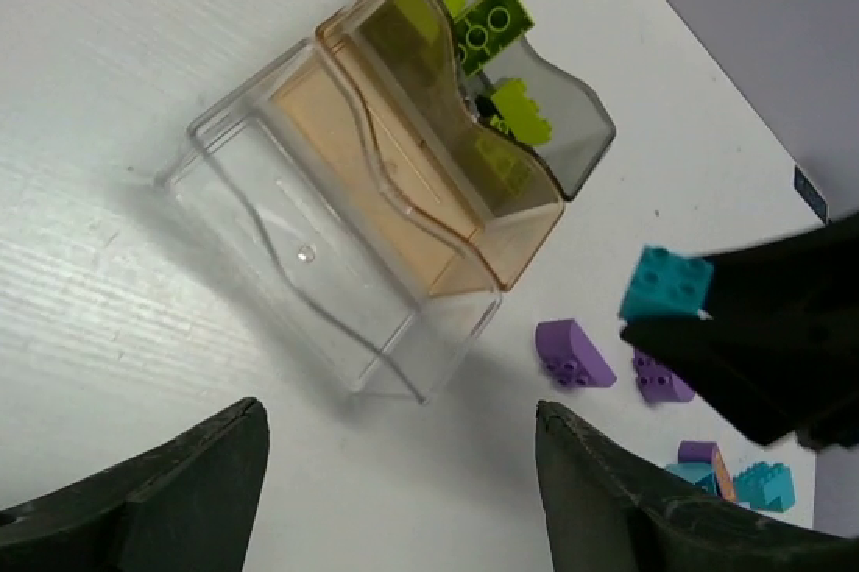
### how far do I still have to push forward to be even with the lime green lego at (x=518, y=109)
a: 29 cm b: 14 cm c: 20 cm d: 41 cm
a

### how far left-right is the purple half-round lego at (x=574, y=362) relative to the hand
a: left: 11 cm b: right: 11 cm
b

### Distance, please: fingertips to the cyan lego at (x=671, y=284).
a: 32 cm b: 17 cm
b

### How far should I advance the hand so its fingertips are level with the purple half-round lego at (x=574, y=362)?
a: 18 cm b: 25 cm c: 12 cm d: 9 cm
a

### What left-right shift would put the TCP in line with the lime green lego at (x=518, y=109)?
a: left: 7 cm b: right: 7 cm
b

